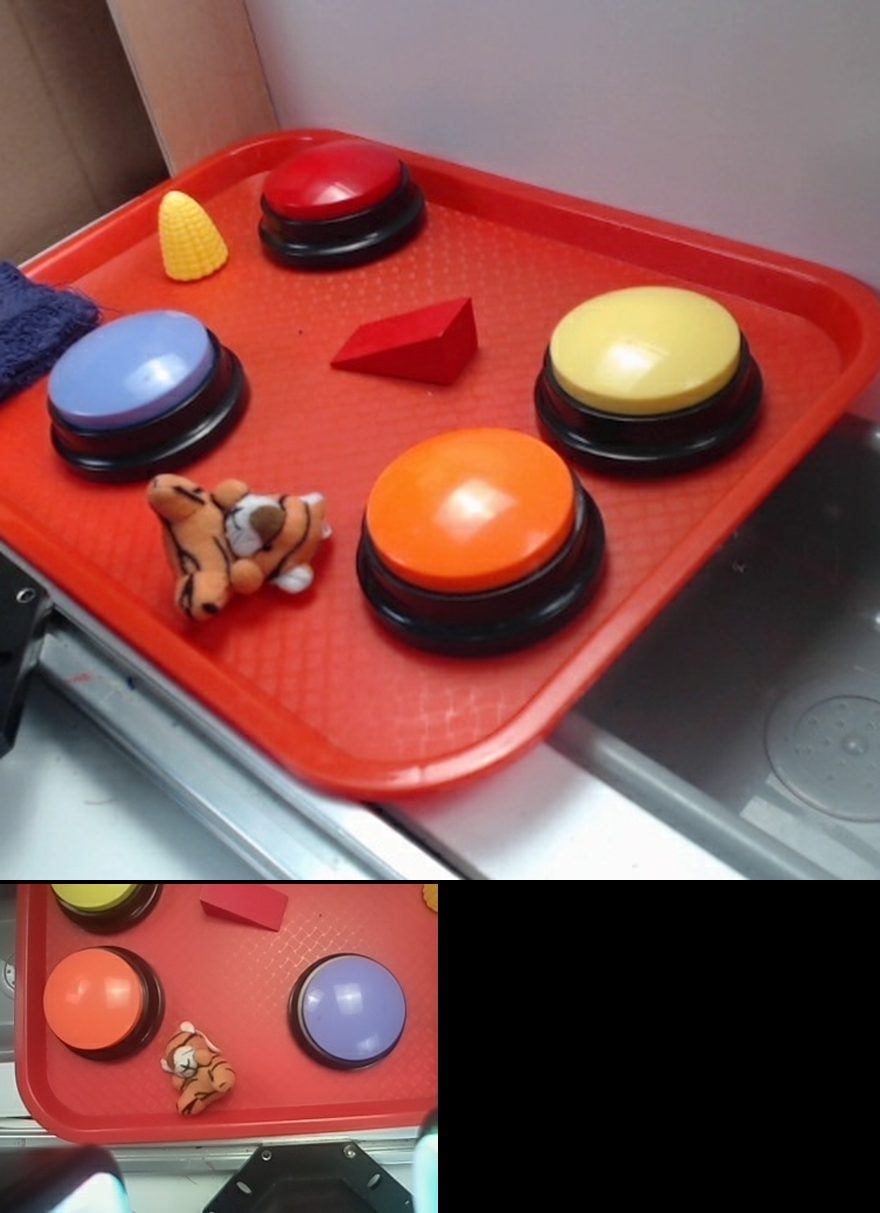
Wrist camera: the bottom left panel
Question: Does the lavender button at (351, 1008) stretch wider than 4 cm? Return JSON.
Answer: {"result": true}

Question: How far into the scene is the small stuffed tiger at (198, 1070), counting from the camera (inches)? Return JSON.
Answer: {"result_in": 10.6}

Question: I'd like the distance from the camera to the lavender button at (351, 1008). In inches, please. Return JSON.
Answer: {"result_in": 10.5}

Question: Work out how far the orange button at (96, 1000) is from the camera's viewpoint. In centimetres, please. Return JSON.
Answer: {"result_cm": 26.3}

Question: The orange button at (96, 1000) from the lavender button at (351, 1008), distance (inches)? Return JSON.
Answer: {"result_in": 6.9}

